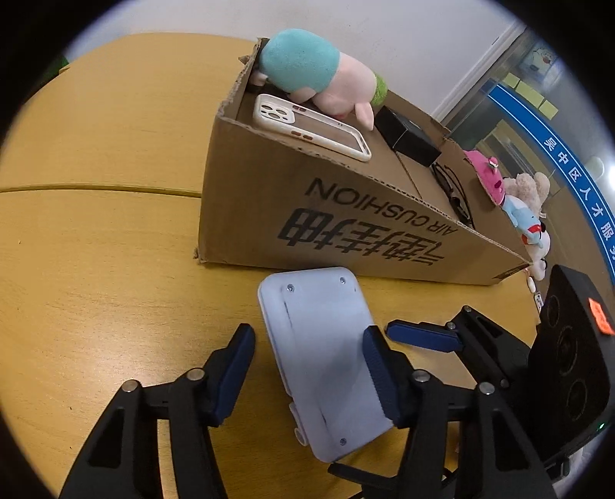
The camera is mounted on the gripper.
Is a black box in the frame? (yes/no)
yes
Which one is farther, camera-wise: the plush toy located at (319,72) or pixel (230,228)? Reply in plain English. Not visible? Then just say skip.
Of the plush toy located at (319,72) and pixel (230,228), the one with the larger depth is the plush toy located at (319,72).
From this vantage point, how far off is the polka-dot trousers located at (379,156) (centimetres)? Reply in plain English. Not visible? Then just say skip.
skip
